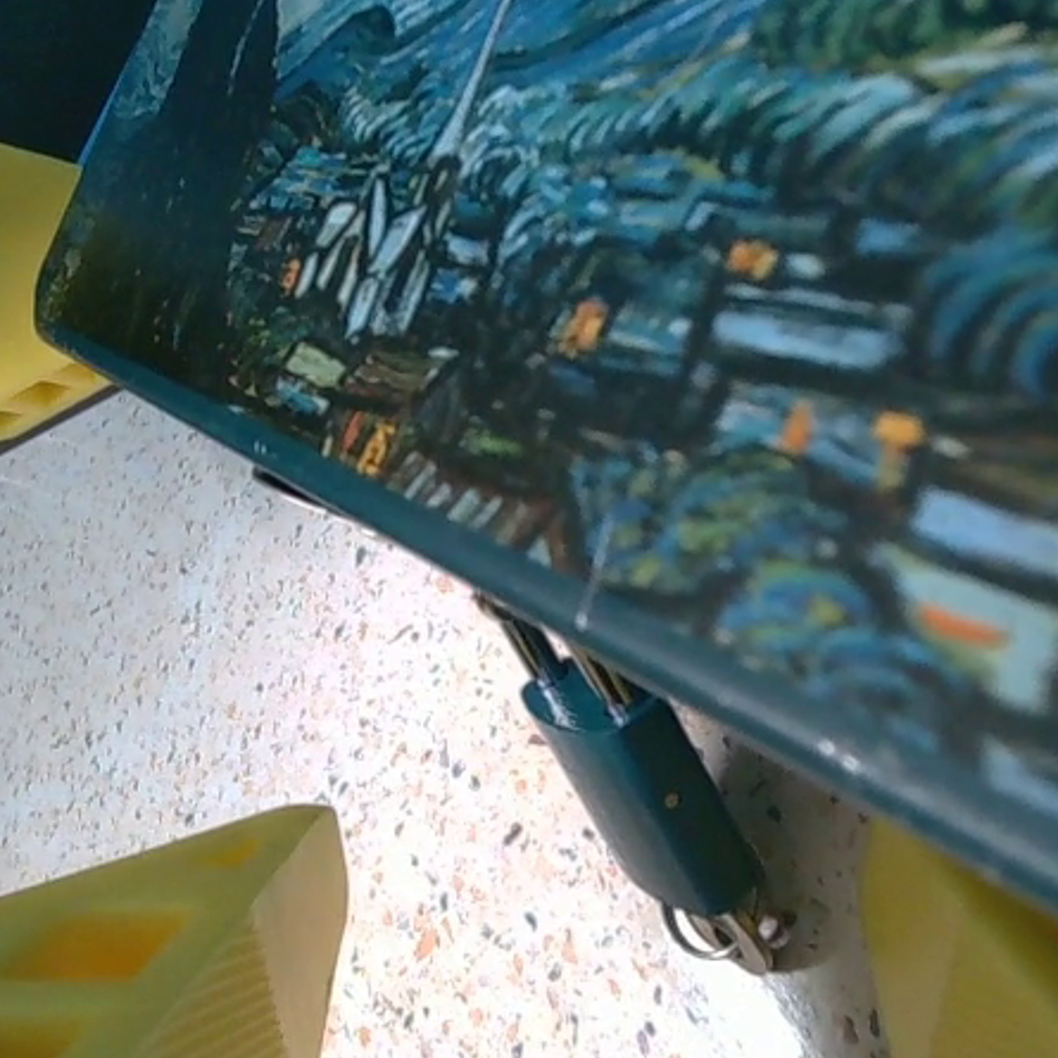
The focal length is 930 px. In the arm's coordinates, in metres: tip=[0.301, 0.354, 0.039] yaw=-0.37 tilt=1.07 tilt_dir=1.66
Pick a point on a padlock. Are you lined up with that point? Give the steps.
Padlock: at (628, 778)
Where the gripper would land if lowered vertically: (633, 855)
Error right in the picture: about 0.005 m
Error up in the picture: about 0.006 m
Picture right, in the arm's axes = (cos(yaw), sin(yaw)) = (cos(-0.37), sin(-0.37)) = (0.932, -0.362)
Picture up, in the arm's axes = (-sin(yaw), cos(yaw)) = (0.362, 0.932)
Move = error right * picture right + error up * picture up = 0.005 * (0.932, -0.362) + 0.006 * (0.362, 0.932) = (0.007, 0.004) m
Goal = tip + move = (0.301, 0.354) + (0.007, 0.004) = (0.308, 0.358) m
Distance to move = sqrt(0.007^2 + 0.004^2) = 0.008 m
Lined up (within 0.02 m)? 0.008 < 0.02, so yes
